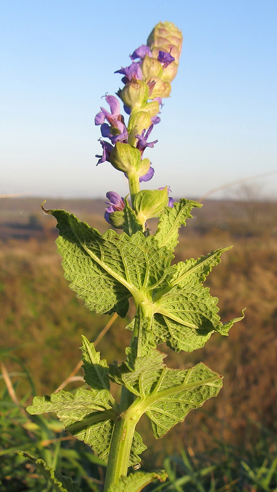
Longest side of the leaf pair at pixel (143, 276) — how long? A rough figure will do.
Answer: around 3 in
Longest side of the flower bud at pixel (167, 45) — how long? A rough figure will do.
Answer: around 1 in
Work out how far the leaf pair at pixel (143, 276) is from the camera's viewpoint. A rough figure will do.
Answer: around 8 in
